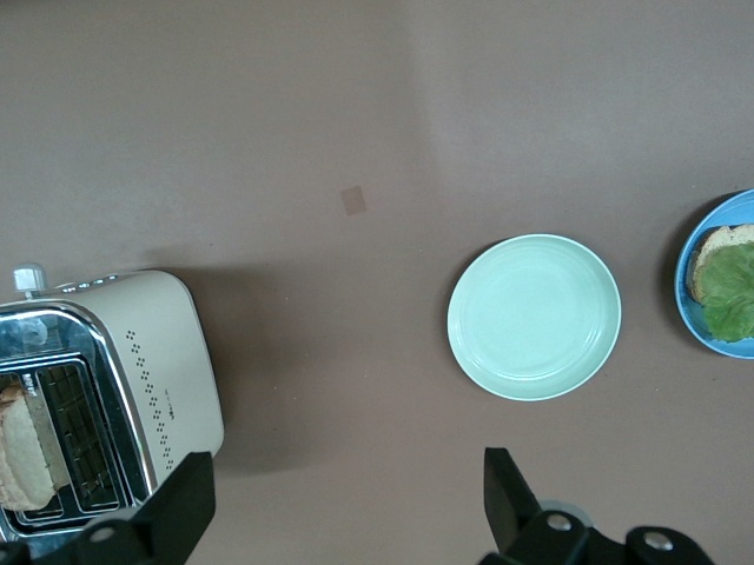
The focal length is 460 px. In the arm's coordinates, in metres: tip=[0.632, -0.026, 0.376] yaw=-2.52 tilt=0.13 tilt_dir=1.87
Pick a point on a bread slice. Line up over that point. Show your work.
Bread slice: at (19, 453)
Where the gripper would land: (385, 271)
Error right in the picture ≈ -0.290 m
Error up in the picture ≈ -0.108 m
Picture right, in the arm's axes = (cos(yaw), sin(yaw)) = (cos(-2.52), sin(-2.52)) = (-0.813, -0.582)
Picture up, in the arm's axes = (-sin(yaw), cos(yaw)) = (0.582, -0.813)
Move = error right × picture right + error up × picture up = -0.290 × (-0.813, -0.582) + (-0.108) × (0.582, -0.813) = (0.173, 0.257) m
Target = tip + move = (0.632, -0.026) + (0.173, 0.257) = (0.805, 0.231) m
Length of the move = √(0.173² + 0.257²) = 0.310 m
Already lined up (within 0.02 m)? 0.310 ≥ 0.02, so no
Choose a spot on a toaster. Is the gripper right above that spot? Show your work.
Toaster: at (153, 366)
Where the gripper would land: (385, 271)
Error right in the picture ≈ -0.217 m
Error up in the picture ≈ -0.066 m
Picture right, in the arm's axes = (cos(yaw), sin(yaw)) = (cos(-2.52), sin(-2.52)) = (-0.813, -0.582)
Picture up, in the arm's axes = (-sin(yaw), cos(yaw)) = (0.582, -0.813)
Move = error right × picture right + error up × picture up = -0.217 × (-0.813, -0.582) + (-0.066) × (0.582, -0.813) = (0.138, 0.180) m
Target = tip + move = (0.632, -0.026) + (0.138, 0.180) = (0.770, 0.154) m
Length of the move = √(0.138² + 0.180²) = 0.227 m
Lined up (within 0.02 m)? 0.227 ≥ 0.02, so no
